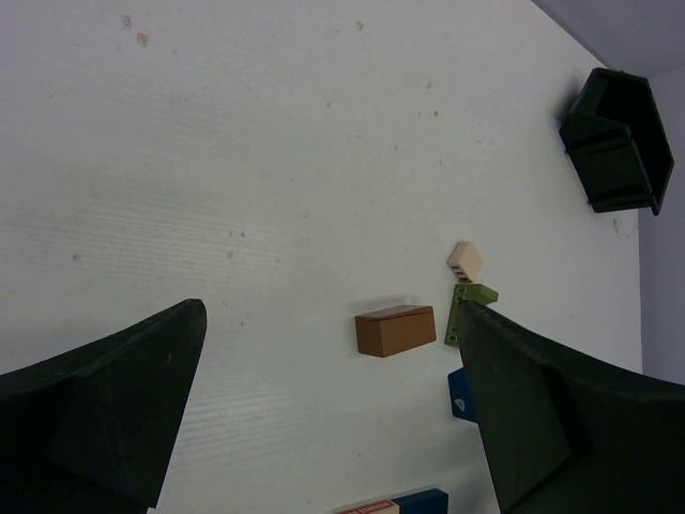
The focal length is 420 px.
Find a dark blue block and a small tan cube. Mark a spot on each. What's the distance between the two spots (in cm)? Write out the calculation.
Dark blue block: pixel (460, 393), depth ≈ 38.7 cm
Small tan cube: pixel (465, 261), depth ≈ 40.0 cm
Difference in the image plane ≈ 12.3 cm
Depth difference = 40.0 − 38.7 = 1.3 cm
Total distance = √(difference in the image plane² + depth difference²) = √(12.3² + 1.3²) = 12.4 cm
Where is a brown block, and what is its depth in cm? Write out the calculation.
Position in the image: (398, 329)
Edges: (357, 339), (433, 321)
Span in the image = √((433 − 357)² + (339 − 321)²) = 78 px
Real span ≈ 6.5 cm
Distance = focal length × real span / span in the image = 420 × 6.5 / 78 = 35.0 cm
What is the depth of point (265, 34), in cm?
29.4
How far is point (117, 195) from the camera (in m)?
0.230
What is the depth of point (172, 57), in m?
0.253
